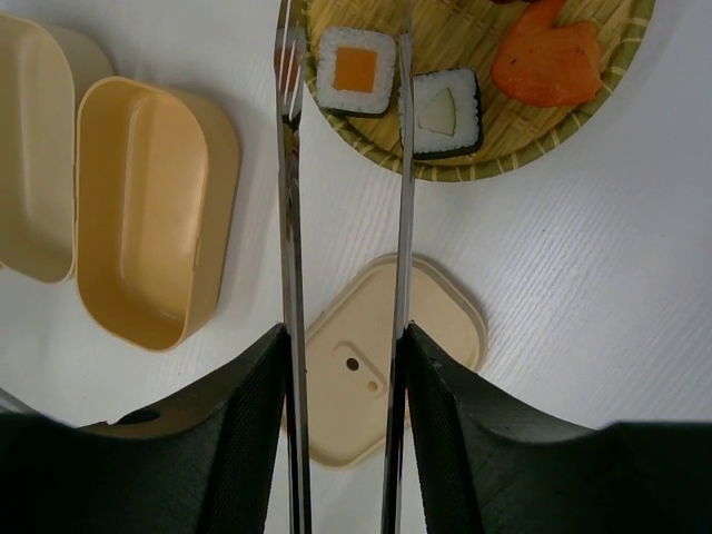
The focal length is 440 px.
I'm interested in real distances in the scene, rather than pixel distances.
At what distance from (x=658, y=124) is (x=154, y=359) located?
0.408 metres

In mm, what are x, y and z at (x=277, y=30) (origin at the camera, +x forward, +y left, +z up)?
(261, 47, 145)

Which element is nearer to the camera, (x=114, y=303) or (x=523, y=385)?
(x=523, y=385)

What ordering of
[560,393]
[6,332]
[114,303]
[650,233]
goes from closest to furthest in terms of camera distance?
[650,233] < [560,393] < [114,303] < [6,332]

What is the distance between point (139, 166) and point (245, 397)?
0.294 meters

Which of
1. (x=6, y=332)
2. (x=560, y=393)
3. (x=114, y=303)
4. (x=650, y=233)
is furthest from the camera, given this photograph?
(x=6, y=332)

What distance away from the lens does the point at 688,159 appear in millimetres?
224

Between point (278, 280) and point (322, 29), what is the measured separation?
0.169 metres

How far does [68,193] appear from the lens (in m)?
0.355

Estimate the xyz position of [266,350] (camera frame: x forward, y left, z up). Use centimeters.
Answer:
(11.3, 2.3, -2.1)

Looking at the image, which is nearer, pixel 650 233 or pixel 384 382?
pixel 650 233

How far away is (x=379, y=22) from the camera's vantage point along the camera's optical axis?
0.788ft

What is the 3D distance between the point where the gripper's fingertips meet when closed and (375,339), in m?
0.161

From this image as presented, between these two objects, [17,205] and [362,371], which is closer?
[362,371]

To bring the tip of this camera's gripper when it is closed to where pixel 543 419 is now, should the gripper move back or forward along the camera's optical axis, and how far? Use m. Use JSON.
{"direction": "back", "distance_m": 0.075}

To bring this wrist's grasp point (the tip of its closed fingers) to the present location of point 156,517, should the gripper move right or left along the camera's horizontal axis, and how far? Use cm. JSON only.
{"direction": "left", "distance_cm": 2.1}

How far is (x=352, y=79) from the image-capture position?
0.227 m

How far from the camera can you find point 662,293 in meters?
0.248

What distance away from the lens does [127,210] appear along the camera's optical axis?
1.113ft

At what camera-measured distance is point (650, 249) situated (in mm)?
243

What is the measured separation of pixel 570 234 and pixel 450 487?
0.707 ft

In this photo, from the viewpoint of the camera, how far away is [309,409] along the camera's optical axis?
0.343m

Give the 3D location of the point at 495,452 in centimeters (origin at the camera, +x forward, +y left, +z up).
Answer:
(5.3, -1.7, -2.2)

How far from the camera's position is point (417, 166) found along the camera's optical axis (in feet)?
0.807

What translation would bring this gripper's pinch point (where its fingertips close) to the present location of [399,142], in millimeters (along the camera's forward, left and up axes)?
(102, -29, 94)

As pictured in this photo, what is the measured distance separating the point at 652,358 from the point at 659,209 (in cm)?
9.1

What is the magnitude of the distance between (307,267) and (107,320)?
0.550ft
